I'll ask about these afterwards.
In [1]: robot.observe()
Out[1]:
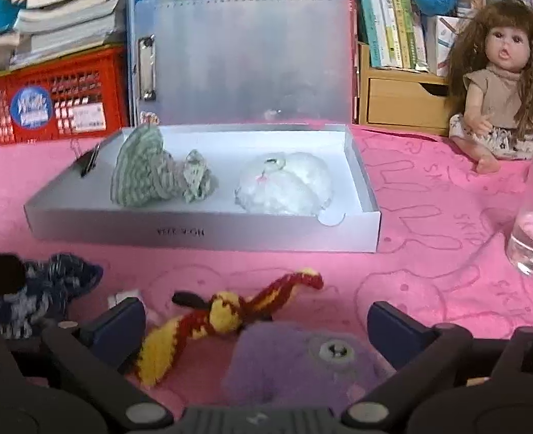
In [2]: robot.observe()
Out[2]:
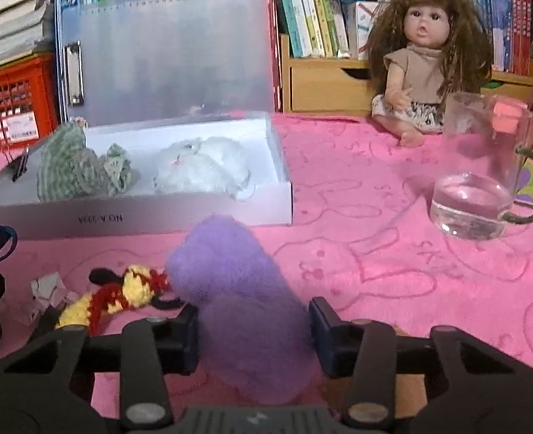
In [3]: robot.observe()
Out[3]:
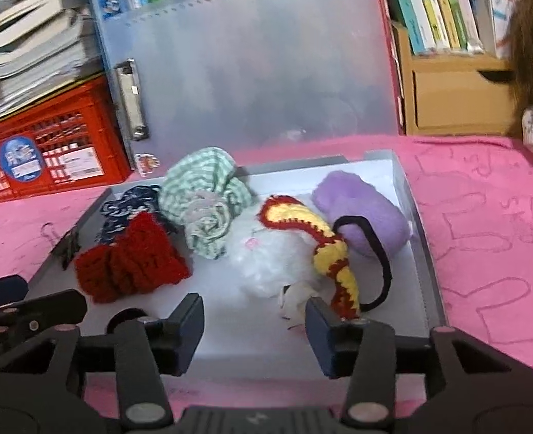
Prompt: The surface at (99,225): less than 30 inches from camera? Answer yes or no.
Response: Yes.

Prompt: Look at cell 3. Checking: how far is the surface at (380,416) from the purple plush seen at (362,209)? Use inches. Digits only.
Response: 7.5

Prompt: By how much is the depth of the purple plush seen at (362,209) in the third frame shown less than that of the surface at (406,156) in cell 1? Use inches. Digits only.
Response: 8.1

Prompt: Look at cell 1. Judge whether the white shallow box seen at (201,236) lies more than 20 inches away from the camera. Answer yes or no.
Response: No.

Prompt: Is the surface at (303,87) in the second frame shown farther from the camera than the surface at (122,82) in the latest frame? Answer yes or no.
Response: Yes.

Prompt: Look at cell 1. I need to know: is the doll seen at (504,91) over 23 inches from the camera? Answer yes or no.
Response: No.

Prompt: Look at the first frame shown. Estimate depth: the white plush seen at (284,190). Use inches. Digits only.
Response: 11.7

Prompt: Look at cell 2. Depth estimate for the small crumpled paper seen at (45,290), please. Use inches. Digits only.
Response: 7.8

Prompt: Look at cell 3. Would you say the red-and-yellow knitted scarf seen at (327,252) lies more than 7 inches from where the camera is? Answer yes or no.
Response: Yes.

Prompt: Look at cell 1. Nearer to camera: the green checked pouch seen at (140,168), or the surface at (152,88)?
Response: green checked pouch seen at (140,168)

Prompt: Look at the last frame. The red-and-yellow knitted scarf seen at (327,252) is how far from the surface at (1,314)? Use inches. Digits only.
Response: 7.3

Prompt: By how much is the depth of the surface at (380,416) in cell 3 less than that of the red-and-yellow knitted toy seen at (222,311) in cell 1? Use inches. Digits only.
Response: 5.7

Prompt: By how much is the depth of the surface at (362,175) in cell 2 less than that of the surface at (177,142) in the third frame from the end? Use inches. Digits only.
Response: 3.9

